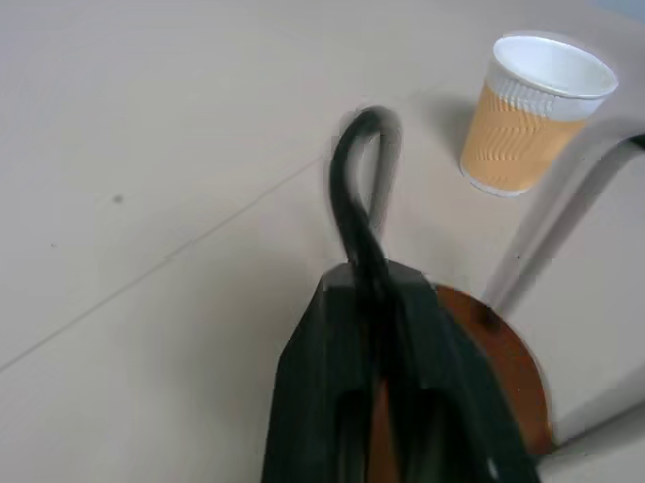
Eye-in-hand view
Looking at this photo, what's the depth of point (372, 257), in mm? 79 mm
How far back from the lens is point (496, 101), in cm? 24.3 cm
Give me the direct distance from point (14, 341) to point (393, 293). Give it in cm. 20.7 cm
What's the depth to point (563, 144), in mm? 253 mm
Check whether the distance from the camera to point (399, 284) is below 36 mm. No
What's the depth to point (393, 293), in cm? 7.3 cm
